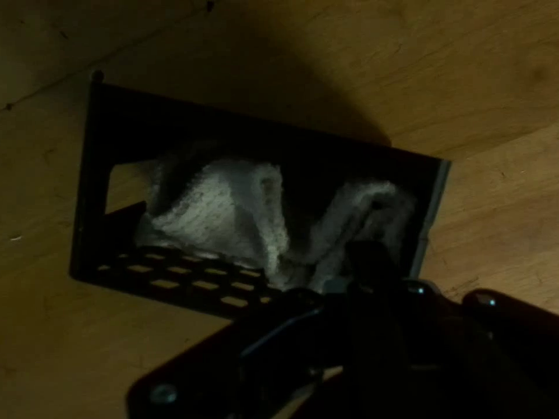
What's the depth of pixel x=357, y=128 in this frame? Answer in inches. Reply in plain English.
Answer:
From the viewpoint of this photo, pixel x=357, y=128 is 10.9 inches away.
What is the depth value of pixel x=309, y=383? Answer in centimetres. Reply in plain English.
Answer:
Pixel x=309, y=383 sits 11.8 centimetres from the camera.
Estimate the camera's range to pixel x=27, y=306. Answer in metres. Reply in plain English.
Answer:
Along the camera's viewing axis, pixel x=27, y=306 is 0.331 metres out.
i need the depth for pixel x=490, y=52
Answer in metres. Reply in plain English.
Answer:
From the lens, pixel x=490, y=52 is about 0.259 metres away.
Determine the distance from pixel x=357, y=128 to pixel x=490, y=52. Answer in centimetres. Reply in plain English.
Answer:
Between pixel x=357, y=128 and pixel x=490, y=52, the distance is 9.1 centimetres.
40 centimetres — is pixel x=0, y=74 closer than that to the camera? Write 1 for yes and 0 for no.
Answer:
1
